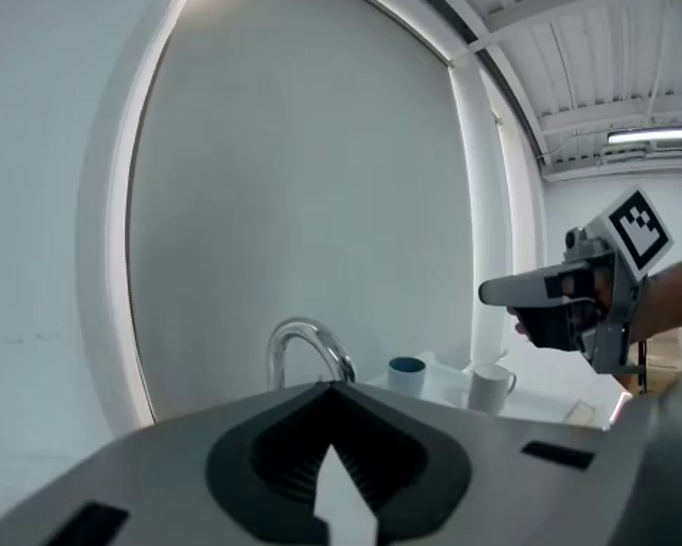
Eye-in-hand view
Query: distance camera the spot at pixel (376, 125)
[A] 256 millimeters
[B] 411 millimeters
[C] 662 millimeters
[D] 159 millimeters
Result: [C] 662 millimeters
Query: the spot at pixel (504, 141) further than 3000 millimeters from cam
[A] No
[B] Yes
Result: [A] No
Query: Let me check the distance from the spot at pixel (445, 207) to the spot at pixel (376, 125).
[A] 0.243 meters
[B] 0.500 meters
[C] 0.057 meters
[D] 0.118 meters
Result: [B] 0.500 meters
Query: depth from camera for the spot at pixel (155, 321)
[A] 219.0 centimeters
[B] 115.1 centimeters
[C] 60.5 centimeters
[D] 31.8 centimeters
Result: [D] 31.8 centimeters
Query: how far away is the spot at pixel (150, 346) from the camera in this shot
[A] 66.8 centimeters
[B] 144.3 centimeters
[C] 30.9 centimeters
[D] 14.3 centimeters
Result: [C] 30.9 centimeters
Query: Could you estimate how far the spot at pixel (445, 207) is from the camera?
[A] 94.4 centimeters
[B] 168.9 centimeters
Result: [A] 94.4 centimeters
